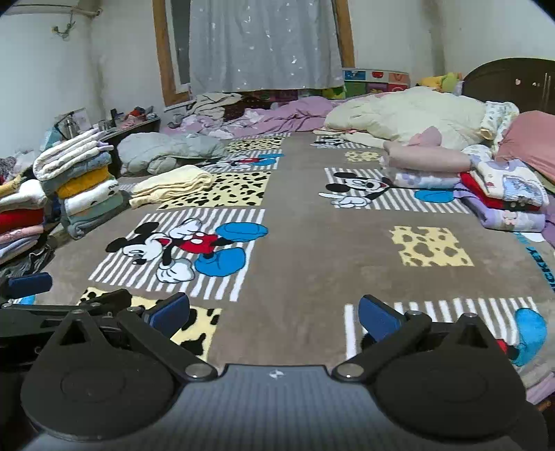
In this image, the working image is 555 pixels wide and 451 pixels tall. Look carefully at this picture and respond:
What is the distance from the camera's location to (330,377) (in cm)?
5.4

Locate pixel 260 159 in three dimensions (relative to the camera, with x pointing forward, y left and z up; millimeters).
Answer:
(983, 55, 293)

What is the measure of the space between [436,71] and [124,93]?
8.633ft

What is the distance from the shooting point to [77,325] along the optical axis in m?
0.07

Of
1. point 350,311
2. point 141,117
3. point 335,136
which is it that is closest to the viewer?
point 350,311

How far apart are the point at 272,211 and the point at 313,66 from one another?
1467 millimetres

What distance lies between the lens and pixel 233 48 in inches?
59.30

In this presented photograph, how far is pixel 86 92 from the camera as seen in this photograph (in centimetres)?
159.3

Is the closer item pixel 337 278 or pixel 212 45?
pixel 337 278

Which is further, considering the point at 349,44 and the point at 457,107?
the point at 349,44

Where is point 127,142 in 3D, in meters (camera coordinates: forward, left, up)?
(1.002, 0.678, 0.426)

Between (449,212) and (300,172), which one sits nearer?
(449,212)

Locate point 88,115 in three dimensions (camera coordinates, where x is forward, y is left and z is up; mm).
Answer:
(1680, 1656, 1064)

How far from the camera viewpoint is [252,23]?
139.2 cm

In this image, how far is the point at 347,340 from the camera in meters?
0.29

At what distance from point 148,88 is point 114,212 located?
5.576ft

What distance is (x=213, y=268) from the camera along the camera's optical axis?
1.419ft

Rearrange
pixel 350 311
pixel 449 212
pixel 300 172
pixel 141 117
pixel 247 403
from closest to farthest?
pixel 247 403 < pixel 350 311 < pixel 449 212 < pixel 300 172 < pixel 141 117

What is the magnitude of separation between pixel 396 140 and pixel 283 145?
1.661 ft

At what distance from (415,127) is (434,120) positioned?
0.326 feet

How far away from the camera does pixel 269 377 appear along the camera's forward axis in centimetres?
5.4

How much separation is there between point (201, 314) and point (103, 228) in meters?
0.49

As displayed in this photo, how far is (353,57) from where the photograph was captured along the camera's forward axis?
1.50 m
